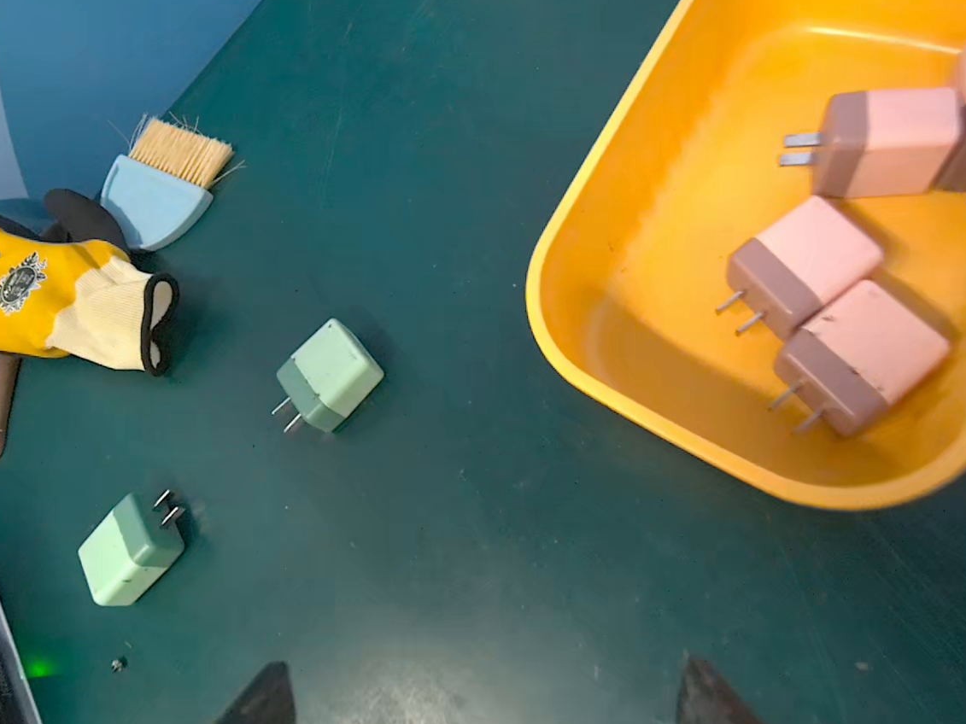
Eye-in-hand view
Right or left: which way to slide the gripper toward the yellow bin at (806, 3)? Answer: Right
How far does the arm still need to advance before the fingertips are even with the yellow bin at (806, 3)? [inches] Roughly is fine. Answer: 11 inches
